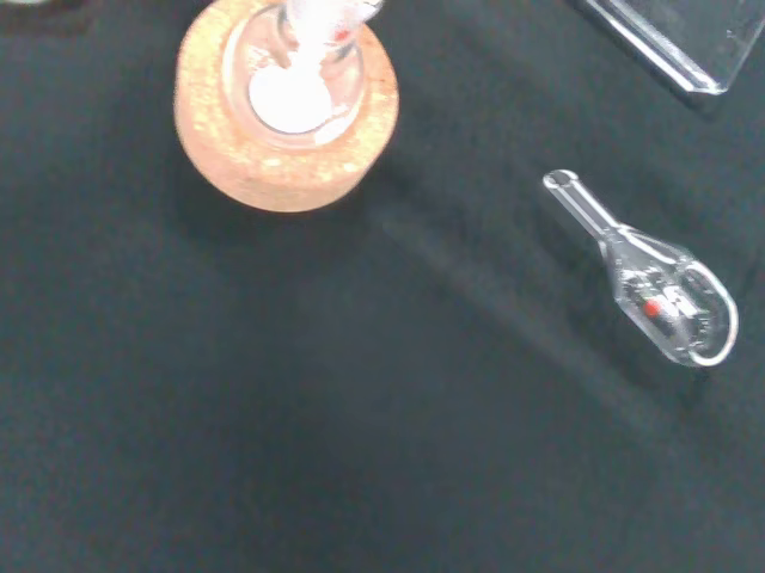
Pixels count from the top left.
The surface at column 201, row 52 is 1.1 inches above the table.
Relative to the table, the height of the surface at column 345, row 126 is 1.1 inches.
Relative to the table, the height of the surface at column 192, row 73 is 1.1 inches.
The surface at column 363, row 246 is 0.0 inches above the table.
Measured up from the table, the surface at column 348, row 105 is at 1.2 inches.
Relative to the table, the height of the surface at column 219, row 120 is 1.1 inches.
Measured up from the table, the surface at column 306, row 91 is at 1.2 inches.
